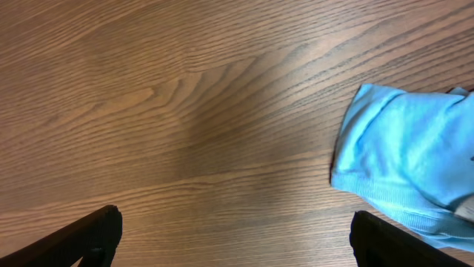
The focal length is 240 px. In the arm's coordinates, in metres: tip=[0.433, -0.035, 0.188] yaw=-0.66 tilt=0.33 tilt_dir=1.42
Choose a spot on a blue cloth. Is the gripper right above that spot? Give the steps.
Blue cloth: pixel (404, 159)
Spot straight below the gripper: (263, 135)
Error right in the image ≈ 0.154 m
Error up in the image ≈ -0.020 m
Image right, in the arm's axes = (cos(yaw), sin(yaw)) = (cos(-0.66), sin(-0.66)) = (0.790, -0.613)
Image up, in the arm's axes = (-sin(yaw), cos(yaw)) = (0.613, 0.790)
Move = error right * image right + error up * image up = 0.154 * (0.790, -0.613) + (-0.020) * (0.613, 0.790) = (0.109, -0.110) m
New position = tip + move = (0.433, -0.035) + (0.109, -0.110) = (0.542, -0.145) m
Distance to move = sqrt(0.109^2 + (-0.110)^2) = 0.155 m
Lined up (within 0.02 m)? 0.155 >= 0.02, so no
